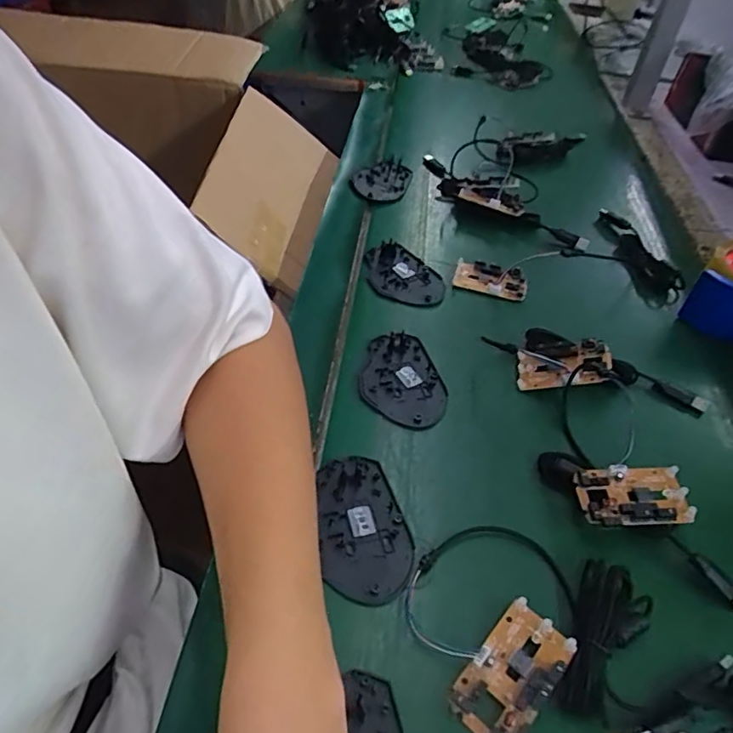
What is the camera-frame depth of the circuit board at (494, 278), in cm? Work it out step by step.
Edges: (453, 272), (527, 287)
True span across the view ≈ 8.3 cm
Span in the image = sqrt((527 - 453)^2 + (287 - 272)^2) = 76 px
Focal length ≈ 560 px
Depth = focal length * true span / span in the image = 560 * 8.3 / 76 = 61.2 cm
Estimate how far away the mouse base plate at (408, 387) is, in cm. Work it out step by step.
Edges: (402, 331), (402, 427)
True span across the view ≈ 8.5 cm
Span in the image = 427 - 331 = 96 px
Depth = focal length * true span / span in the image = 560 * 8.5 / 96 = 49.6 cm
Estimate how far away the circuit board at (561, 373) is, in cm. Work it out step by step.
Edges: (517, 370), (612, 359)
True span across the view ≈ 8.7 cm
Span in the image = sqrt((612 - 517)^2 + (370 - 359)^2) = 96 px
Depth = focal length * true span / span in the image = 560 * 8.7 / 96 = 50.8 cm
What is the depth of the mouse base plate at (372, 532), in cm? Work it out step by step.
Edges: (360, 456), (368, 607)
True span across the view ≈ 10.8 cm
Span in the image = sqrt((368 - 360)^2 + (607 - 456)^2) = 151 px
Depth = focal length * true span / span in the image = 560 * 10.8 / 151 = 40.1 cm
